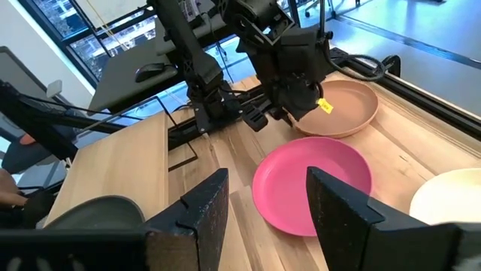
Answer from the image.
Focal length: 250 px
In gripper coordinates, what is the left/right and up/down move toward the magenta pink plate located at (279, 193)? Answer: Right by 51 millimetres / down by 191 millimetres
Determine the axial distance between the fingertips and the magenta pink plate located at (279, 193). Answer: 275 millimetres
